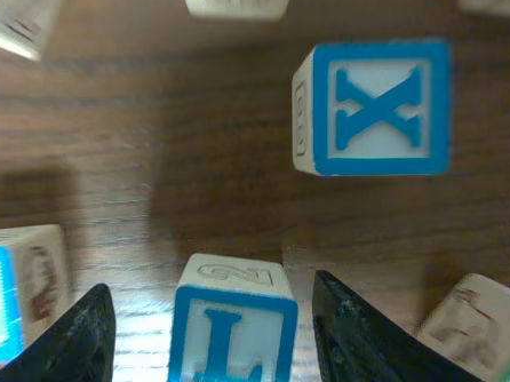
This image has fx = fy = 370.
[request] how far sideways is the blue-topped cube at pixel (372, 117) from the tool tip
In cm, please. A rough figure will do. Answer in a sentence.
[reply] Relative to the jaws, the side-to-side position of the blue-topped cube at pixel (372, 117) is 4cm to the right.
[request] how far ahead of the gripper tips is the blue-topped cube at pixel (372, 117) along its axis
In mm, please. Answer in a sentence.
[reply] The blue-topped cube at pixel (372, 117) lies ahead of the gripper tips, along the gripper axis, by 11mm.
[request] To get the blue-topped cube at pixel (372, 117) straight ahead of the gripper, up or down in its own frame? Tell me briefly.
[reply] It's up in the gripper's frame.
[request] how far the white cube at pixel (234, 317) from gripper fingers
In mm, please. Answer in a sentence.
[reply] From the end effector fingertips to the white cube at pixel (234, 317) it is 10mm.
